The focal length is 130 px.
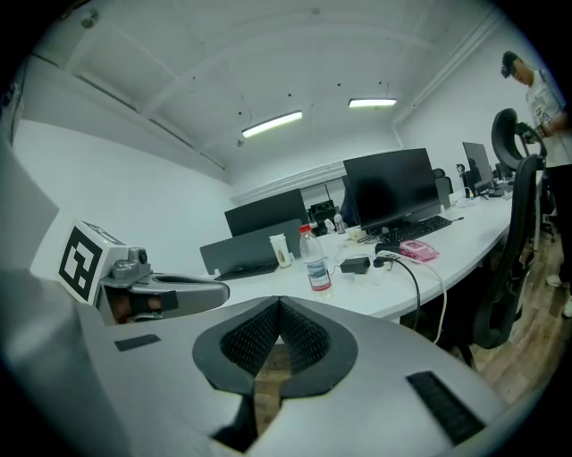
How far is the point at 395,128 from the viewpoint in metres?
2.562

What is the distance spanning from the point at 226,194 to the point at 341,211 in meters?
2.996

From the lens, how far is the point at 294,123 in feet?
9.448

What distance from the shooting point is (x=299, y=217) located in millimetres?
964

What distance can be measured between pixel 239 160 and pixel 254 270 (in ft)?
12.469

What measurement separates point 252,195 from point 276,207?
2792mm

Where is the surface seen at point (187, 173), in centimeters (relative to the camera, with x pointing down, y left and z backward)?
(-105.5, 180.0, -210.8)

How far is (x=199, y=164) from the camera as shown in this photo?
2.543 metres

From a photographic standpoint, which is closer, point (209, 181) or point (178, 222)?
point (178, 222)

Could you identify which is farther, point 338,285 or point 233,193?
point 233,193

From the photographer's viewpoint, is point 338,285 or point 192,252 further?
point 192,252

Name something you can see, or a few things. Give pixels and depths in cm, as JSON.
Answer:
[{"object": "bottle", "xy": [314, 260], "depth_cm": 35.5}]

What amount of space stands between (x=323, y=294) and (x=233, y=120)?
3414mm

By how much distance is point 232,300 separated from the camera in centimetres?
52.7

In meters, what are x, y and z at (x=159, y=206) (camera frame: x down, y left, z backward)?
(-0.316, 1.664, -1.425)

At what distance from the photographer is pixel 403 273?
330 millimetres

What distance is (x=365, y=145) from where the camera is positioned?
294.5 cm

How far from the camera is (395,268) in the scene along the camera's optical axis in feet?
1.234
